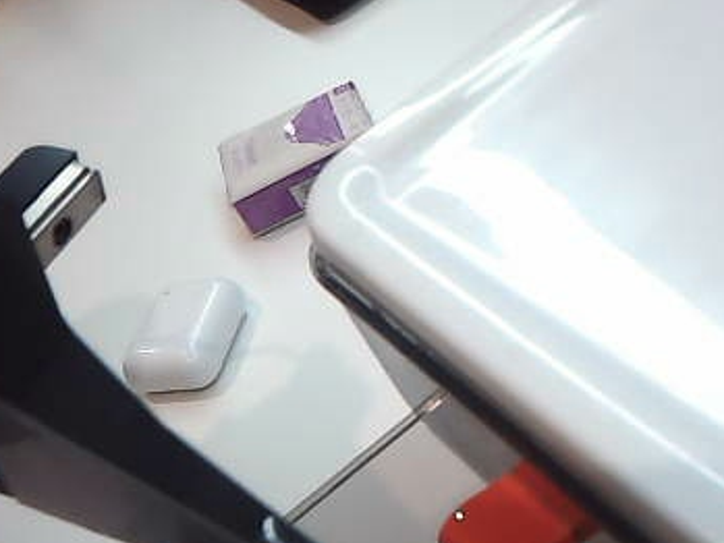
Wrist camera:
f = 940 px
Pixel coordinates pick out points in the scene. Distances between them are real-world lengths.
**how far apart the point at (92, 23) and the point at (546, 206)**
About 68.9 cm.

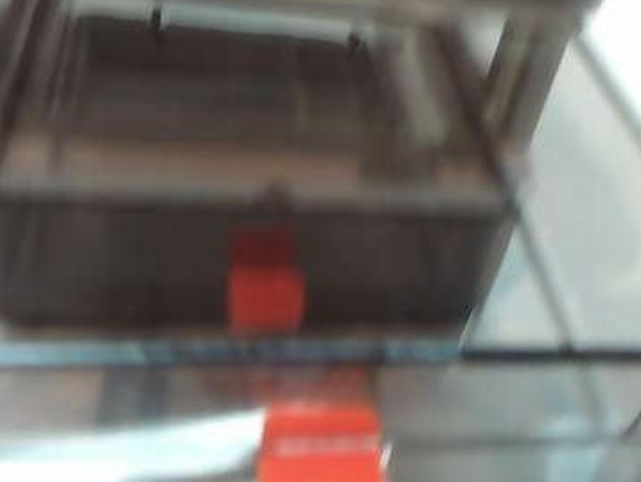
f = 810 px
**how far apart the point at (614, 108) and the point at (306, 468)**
About 29.5 cm.

